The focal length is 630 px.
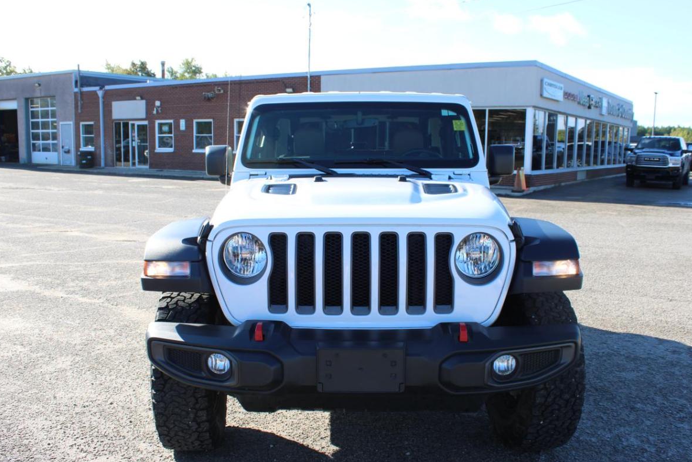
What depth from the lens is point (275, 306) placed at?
289 cm

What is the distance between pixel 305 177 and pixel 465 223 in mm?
1480

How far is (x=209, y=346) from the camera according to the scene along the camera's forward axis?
271cm

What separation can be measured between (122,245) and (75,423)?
6225 millimetres

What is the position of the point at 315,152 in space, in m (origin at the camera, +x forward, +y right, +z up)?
(4.37, -0.21, 0.54)

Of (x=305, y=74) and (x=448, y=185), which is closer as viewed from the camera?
(x=448, y=185)

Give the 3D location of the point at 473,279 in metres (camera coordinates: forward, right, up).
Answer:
(2.89, 0.58, -0.22)

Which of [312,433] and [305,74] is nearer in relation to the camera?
[312,433]

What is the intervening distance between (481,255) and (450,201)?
0.35 metres

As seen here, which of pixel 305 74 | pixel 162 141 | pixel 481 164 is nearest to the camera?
pixel 481 164

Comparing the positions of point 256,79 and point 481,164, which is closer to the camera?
point 481,164

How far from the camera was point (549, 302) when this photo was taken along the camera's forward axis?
10.1 ft

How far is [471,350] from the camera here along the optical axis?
2.67m

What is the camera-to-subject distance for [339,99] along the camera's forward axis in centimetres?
455

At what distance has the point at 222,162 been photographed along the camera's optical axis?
15.2ft

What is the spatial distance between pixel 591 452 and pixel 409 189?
169cm

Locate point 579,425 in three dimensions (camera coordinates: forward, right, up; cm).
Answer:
(366, 135, -112)

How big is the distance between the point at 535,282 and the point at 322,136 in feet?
6.67

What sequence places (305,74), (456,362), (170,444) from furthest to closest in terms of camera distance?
(305,74) > (170,444) > (456,362)

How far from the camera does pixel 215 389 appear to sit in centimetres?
277

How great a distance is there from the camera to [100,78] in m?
37.9

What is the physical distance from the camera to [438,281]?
9.48 ft

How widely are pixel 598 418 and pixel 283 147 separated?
2.66 meters
